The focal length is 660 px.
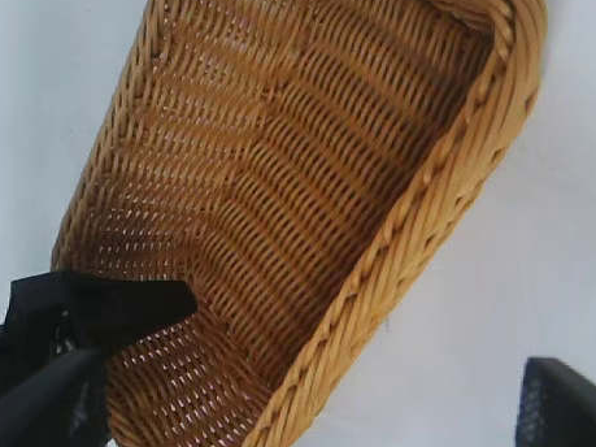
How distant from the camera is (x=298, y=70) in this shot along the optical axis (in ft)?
1.13

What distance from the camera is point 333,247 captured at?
1.085 ft

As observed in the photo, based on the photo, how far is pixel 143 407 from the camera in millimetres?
336

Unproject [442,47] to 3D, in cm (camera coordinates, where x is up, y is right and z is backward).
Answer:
(7.6, 6.3, -28.7)

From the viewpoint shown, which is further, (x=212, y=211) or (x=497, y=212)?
(x=212, y=211)

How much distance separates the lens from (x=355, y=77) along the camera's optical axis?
320 mm

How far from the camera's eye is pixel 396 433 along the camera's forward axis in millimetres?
308

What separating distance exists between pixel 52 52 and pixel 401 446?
39.5 cm

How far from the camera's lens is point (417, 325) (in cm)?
30.0

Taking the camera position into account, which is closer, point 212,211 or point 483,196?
point 483,196

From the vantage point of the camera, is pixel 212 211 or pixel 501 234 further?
pixel 212 211

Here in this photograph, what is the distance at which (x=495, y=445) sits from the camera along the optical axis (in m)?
0.28

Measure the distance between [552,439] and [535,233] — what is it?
170 millimetres

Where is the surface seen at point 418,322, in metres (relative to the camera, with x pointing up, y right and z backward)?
(-0.046, 0.056, -0.300)

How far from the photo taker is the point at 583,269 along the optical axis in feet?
0.83

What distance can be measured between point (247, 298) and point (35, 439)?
27.8cm

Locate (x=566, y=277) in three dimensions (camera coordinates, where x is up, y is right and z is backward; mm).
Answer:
(-21, 105, -256)

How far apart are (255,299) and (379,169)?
0.11m

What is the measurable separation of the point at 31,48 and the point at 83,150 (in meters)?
0.11

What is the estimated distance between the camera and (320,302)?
1.107 ft

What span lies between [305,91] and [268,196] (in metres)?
0.06
